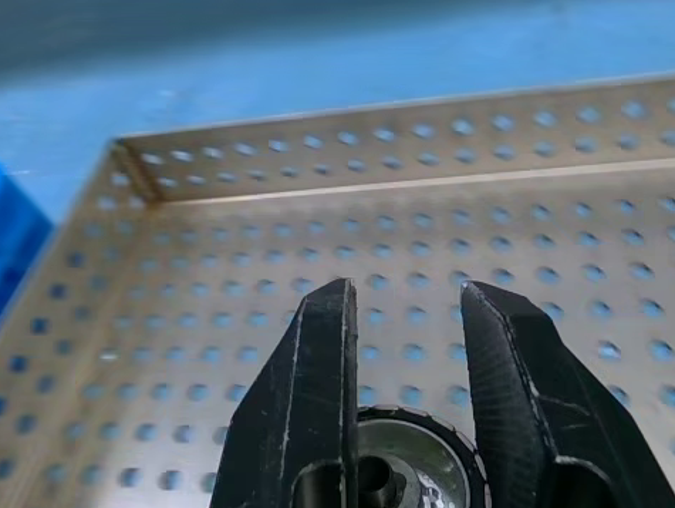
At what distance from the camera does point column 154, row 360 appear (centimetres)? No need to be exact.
About 21 centimetres
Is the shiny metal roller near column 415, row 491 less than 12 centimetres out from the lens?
Yes
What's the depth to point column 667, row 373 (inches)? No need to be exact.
About 6 inches
